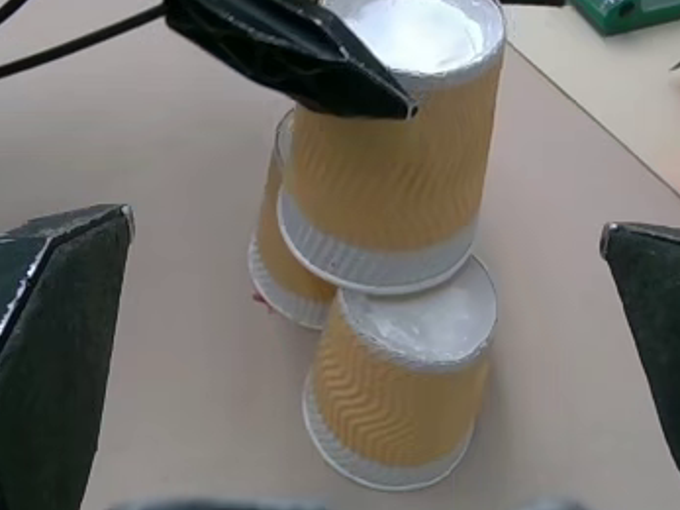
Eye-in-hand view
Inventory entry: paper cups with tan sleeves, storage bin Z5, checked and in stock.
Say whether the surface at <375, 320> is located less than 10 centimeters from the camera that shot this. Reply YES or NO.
NO.
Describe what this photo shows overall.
Three upside-down paper cups with tan, wavy-textured sleeves are stacked on a pale tabletop, with one resting on top of the other two. Dark gripper fingers come in from the left and right edges, and another black pointed piece reaches in from the top near the upper cup. Part of a green object shows in the top right corner.
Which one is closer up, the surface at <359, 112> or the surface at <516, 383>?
The surface at <359, 112>.
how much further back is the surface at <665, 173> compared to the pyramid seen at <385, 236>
19.4 centimeters.
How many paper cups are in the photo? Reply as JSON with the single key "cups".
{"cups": 3}
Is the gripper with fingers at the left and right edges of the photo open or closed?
Open
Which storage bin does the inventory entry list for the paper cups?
Z5
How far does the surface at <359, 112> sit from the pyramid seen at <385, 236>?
6.4 centimeters.
